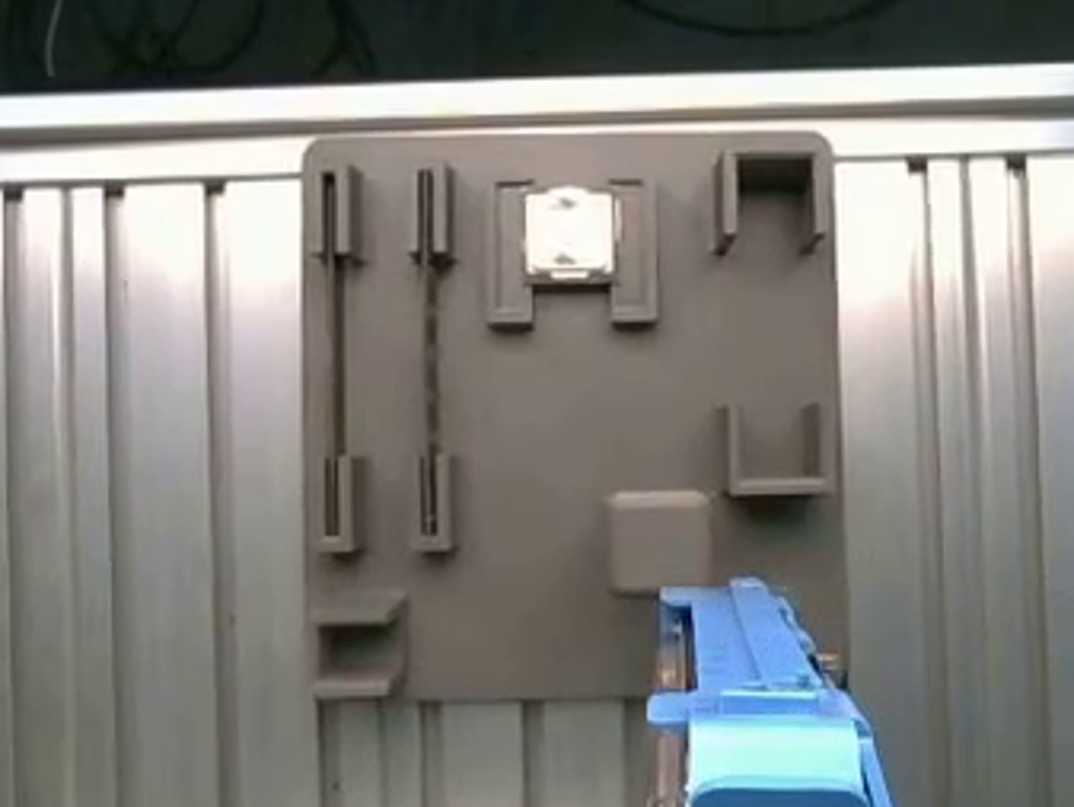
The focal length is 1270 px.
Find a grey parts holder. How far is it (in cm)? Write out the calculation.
Position in the image: (572, 336)
Opposite edges: (568, 137), (580, 695)
Span in pixels = √((580 - 568)² + (695 - 137)²) = 558 px
Real span ≈ 21.2 cm
Distance from the camera = focal length · real span / span in pixels = 1270 · 21.2 / 558 = 48.3 cm
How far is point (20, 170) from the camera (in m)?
0.491
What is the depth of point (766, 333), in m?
0.484
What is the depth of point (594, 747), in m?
0.486
